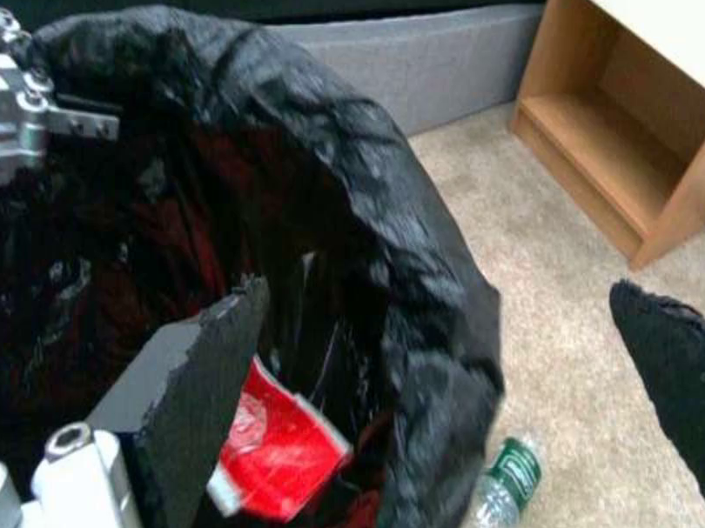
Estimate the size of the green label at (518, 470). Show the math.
Actual size: about 5.1 cm
Endpoints: (502, 485), (534, 457)
Size in the image = sqrt((534 - 502)^2 + (485 - 457)^2) = 43 px
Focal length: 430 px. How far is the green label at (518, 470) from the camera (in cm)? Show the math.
Distance from the camera = focal length * actual size / size in the image = 430 * 5.1 / 43 = 51.0 cm
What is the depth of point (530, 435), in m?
0.611
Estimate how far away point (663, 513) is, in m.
0.589
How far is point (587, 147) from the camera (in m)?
0.956
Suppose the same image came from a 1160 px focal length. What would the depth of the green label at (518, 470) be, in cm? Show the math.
Distance from the camera = focal length * actual size / size in the image = 1160 * 5.1 / 43 = 137.6 cm
